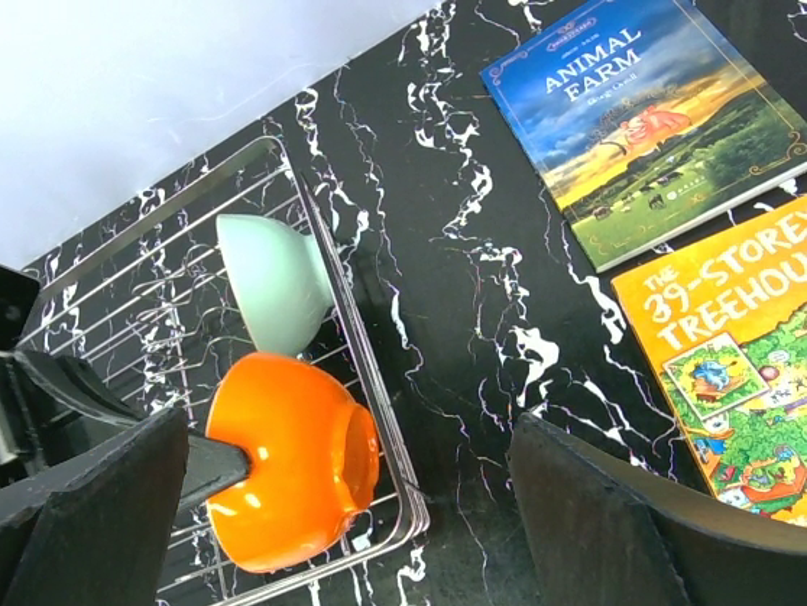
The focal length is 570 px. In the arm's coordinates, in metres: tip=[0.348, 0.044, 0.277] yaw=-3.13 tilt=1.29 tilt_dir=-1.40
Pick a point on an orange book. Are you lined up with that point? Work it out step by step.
Orange book: pixel (715, 310)
Spot straight below the gripper: (540, 513)
Offset right in the picture ~ 0.119 m
Offset up in the picture ~ 0.107 m
Picture right, in the arm's axes = (cos(yaw), sin(yaw)) = (cos(-3.13), sin(-3.13)) = (-1.000, -0.012)
Picture up, in the arm's axes = (-sin(yaw), cos(yaw)) = (0.012, -1.000)
Move = offset right * picture right + offset up * picture up = 0.119 * (-1.000, -0.012) + 0.107 * (0.012, -1.000) = (-0.118, -0.108) m
Target = tip + move = (0.348, 0.044) + (-0.118, -0.108) = (0.230, -0.064) m
Distance to move = sqrt((-0.118)**2 + (-0.108)**2) = 0.160 m
Lined up (within 0.02 m)? 0.160 >= 0.02, so no
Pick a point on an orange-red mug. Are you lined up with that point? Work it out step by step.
Orange-red mug: pixel (310, 444)
Spot straight below the gripper: (540, 513)
Offset right in the picture ~ -0.066 m
Offset up in the picture ~ 0.020 m
Picture right, in the arm's axes = (cos(yaw), sin(yaw)) = (cos(-3.13), sin(-3.13)) = (-1.000, -0.012)
Picture up, in the arm's axes = (-sin(yaw), cos(yaw)) = (0.012, -1.000)
Move = offset right * picture right + offset up * picture up = -0.066 * (-1.000, -0.012) + 0.020 * (0.012, -1.000) = (0.066, -0.019) m
Target = tip + move = (0.348, 0.044) + (0.066, -0.019) = (0.414, 0.025) m
Distance to move = sqrt(0.066**2 + (-0.019)**2) = 0.069 m
Lined up (within 0.02 m)? 0.069 >= 0.02, so no
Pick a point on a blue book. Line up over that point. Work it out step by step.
Blue book: pixel (651, 129)
Spot straight below the gripper: (540, 513)
Offset right in the picture ~ 0.112 m
Offset up in the picture ~ 0.251 m
Picture right, in the arm's axes = (cos(yaw), sin(yaw)) = (cos(-3.13), sin(-3.13)) = (-1.000, -0.012)
Picture up, in the arm's axes = (-sin(yaw), cos(yaw)) = (0.012, -1.000)
Move = offset right * picture right + offset up * picture up = 0.112 * (-1.000, -0.012) + 0.251 * (0.012, -1.000) = (-0.109, -0.252) m
Target = tip + move = (0.348, 0.044) + (-0.109, -0.252) = (0.239, -0.208) m
Distance to move = sqrt((-0.109)**2 + (-0.252)**2) = 0.275 m
Lined up before the move (within 0.02 m)? 0.275 >= 0.02, so no
